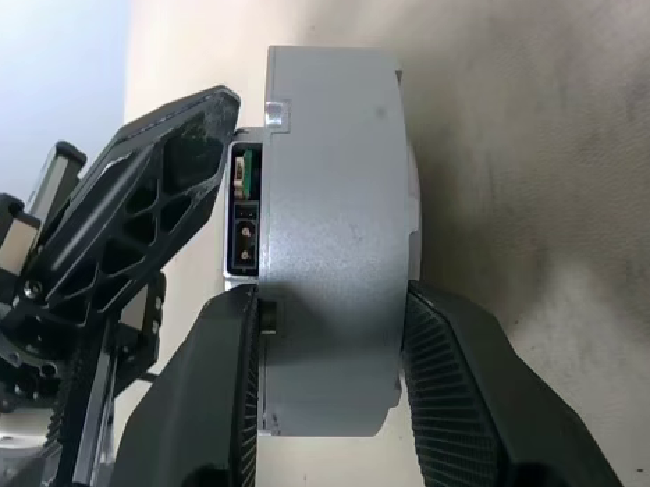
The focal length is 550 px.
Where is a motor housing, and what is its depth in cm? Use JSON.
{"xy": [331, 237], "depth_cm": 8.8}
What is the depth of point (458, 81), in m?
0.133
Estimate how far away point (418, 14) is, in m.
0.152
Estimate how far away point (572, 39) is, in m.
0.103
